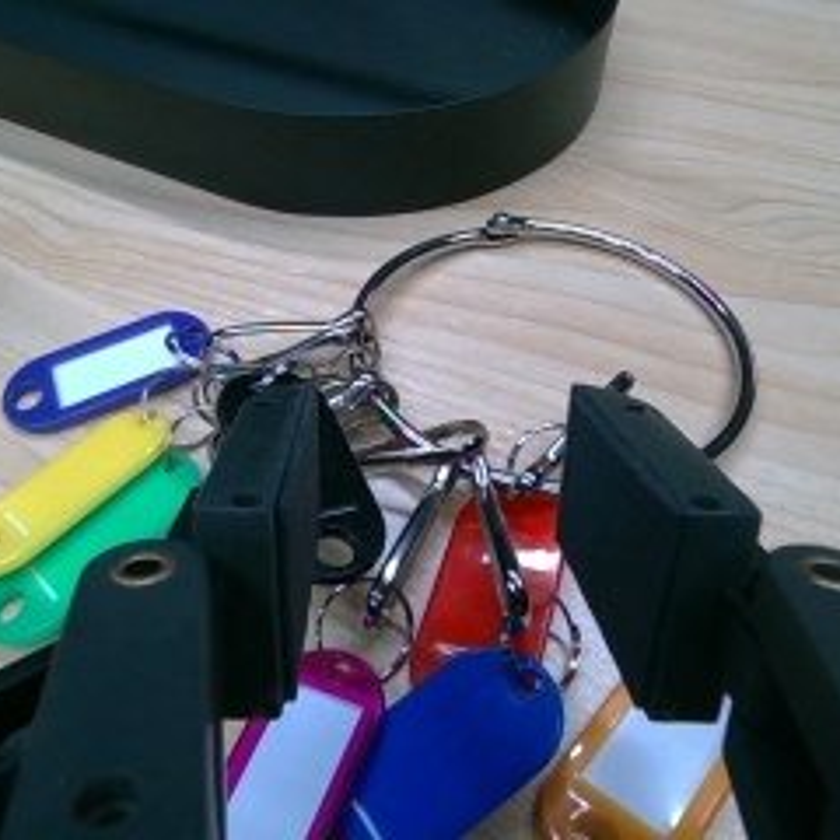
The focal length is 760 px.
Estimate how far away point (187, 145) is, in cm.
20.0
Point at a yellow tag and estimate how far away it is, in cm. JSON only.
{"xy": [33, 516], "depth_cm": 14.2}
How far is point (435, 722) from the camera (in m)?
0.115
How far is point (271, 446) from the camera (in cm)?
8.8
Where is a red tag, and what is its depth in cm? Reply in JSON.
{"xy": [460, 621], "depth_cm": 12.9}
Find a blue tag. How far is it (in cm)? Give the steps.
Pixel: (89, 376)
Endpoints: (4, 409), (208, 334)
Size in pixels = sqrt((208 - 4)**2 + (409 - 334)**2) = 217 px
Real size ~ 4.7 cm
Depth = focal length * real size / size in pixels = 760 * 4.7 / 217 = 16.5 cm
